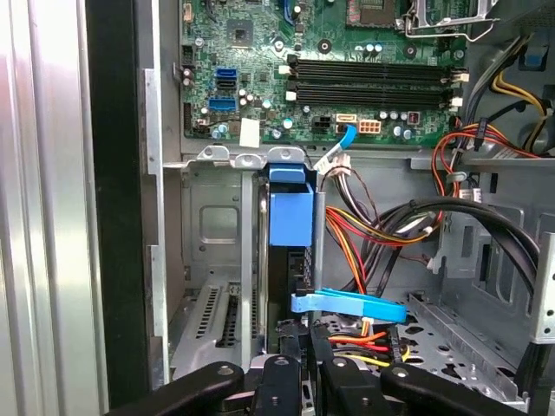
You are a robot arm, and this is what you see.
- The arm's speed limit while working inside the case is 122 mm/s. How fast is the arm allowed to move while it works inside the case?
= 122 mm/s
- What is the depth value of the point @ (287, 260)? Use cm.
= 17.6
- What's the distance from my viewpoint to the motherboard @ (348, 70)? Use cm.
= 29.1
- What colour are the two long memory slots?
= Black
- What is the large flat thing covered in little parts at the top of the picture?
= A circuit board
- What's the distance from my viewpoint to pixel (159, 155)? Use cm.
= 15.0
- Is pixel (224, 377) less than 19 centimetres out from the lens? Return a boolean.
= True
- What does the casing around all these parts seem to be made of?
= It seems to be made of grey sheet metal.
